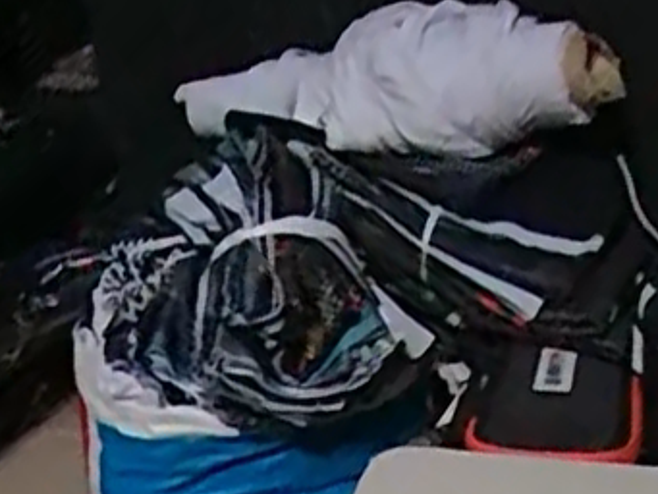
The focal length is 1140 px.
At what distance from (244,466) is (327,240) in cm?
24.6

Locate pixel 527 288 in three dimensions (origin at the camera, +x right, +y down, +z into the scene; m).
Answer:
(0.185, 0.039, 1.054)

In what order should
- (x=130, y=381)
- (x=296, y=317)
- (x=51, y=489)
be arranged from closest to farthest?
1. (x=296, y=317)
2. (x=130, y=381)
3. (x=51, y=489)

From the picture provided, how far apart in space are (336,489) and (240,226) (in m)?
0.29

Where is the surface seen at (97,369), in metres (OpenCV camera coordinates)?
(-0.231, 0.123, 1.139)

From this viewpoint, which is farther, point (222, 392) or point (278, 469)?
point (278, 469)

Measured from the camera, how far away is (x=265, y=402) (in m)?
1.03

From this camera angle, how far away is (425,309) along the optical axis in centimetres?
113.3

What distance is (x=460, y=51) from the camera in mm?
1042

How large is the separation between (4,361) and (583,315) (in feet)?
4.60

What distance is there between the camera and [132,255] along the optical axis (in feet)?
4.05

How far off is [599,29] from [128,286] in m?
0.55

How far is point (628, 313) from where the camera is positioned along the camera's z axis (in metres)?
1.01

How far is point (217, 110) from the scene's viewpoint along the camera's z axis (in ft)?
4.10

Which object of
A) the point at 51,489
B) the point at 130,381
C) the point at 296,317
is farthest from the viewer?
the point at 51,489

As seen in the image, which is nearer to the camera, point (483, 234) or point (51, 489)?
point (483, 234)

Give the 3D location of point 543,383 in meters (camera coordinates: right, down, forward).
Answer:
(0.193, 0.122, 1.021)

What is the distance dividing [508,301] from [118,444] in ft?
1.33

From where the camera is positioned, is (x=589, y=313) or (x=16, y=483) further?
(x=16, y=483)

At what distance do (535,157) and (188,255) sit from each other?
355 mm

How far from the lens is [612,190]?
3.503ft

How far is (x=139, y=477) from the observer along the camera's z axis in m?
1.12

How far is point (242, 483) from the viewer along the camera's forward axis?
1129 mm
